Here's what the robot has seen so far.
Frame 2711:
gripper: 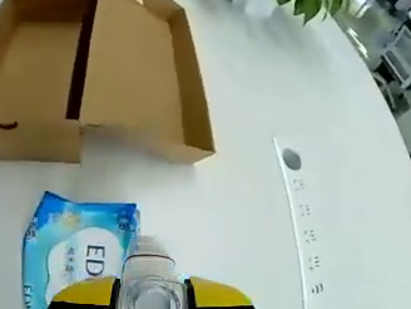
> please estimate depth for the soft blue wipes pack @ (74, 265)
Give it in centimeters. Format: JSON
{"answer_cm": 21}
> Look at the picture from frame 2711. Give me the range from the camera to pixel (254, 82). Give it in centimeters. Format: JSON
{"answer_cm": 49}
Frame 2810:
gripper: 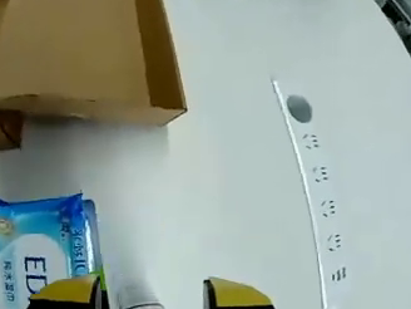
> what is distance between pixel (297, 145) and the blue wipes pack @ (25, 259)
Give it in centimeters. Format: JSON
{"answer_cm": 30}
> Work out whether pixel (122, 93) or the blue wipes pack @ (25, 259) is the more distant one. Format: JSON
{"answer": "pixel (122, 93)"}
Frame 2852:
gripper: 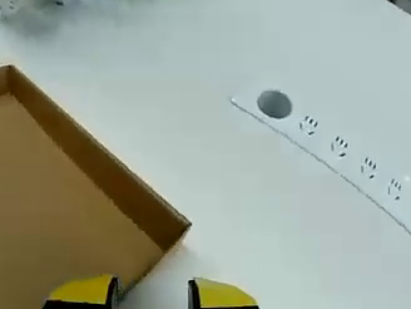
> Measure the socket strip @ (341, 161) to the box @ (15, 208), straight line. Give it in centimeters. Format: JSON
{"answer_cm": 31}
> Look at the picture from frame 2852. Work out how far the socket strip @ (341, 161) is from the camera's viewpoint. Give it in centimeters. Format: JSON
{"answer_cm": 26}
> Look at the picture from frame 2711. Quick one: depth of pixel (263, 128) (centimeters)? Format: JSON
{"answer_cm": 44}
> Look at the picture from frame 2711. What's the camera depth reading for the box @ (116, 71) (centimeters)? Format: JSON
{"answer_cm": 29}
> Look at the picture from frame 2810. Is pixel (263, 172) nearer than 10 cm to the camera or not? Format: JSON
{"answer": false}
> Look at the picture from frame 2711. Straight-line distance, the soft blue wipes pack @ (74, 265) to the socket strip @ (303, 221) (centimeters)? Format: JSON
{"answer_cm": 33}
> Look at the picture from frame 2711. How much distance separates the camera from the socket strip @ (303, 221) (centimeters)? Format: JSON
{"answer_cm": 39}
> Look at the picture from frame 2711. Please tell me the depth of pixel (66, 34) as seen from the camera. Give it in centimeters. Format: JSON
{"answer_cm": 38}
